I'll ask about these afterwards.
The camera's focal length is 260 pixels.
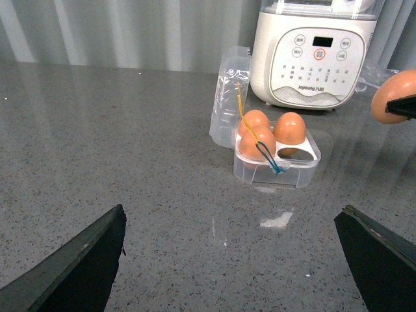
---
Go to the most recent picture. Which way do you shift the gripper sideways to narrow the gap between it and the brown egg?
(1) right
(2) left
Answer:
(1) right
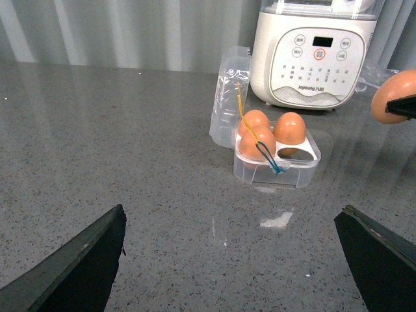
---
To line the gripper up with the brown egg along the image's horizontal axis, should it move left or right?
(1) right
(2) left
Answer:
(1) right
